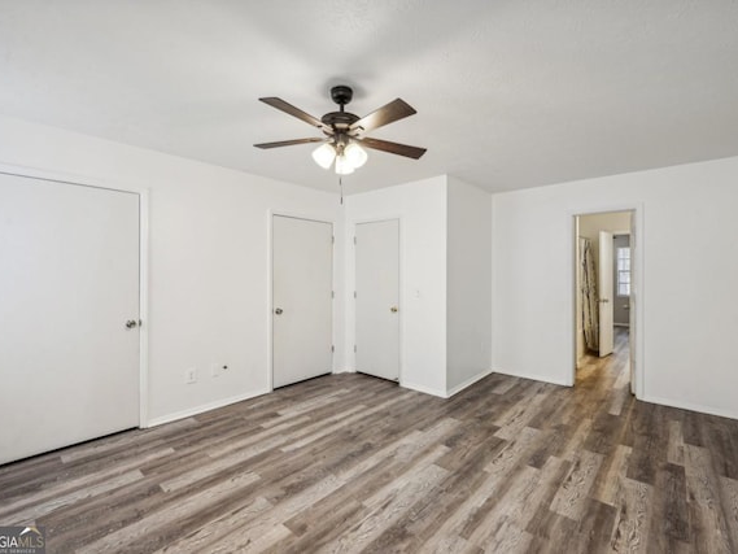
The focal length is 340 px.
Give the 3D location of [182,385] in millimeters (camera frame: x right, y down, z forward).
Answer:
(-1766, 1033, 3308)

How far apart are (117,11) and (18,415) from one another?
280 centimetres

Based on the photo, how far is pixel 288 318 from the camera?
4163 mm

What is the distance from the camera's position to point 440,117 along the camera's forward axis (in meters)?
2.38

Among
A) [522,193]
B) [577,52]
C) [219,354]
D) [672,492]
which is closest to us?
[577,52]

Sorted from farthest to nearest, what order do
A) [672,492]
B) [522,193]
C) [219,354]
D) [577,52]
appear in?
[522,193], [219,354], [672,492], [577,52]

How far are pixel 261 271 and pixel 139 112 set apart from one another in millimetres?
1888

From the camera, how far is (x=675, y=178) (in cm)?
339

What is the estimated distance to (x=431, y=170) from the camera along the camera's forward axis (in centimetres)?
360

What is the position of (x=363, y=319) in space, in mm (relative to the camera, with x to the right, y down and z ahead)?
(-64, 575, 4624)

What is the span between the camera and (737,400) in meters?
3.11

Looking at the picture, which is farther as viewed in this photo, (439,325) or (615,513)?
(439,325)

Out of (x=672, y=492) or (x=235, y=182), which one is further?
(x=235, y=182)

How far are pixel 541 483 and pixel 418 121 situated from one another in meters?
2.58

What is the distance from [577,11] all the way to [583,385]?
396cm

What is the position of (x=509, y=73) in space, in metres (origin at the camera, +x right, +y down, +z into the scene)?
(0.76, -1.10, 1.84)

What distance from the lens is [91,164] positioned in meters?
2.82

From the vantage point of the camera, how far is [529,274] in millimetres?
4378

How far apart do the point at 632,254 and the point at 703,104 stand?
195 cm

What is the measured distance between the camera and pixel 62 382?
8.91 feet

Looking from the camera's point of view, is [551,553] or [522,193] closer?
[551,553]

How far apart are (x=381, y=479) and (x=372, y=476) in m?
0.07

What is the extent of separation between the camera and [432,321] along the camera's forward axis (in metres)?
3.89
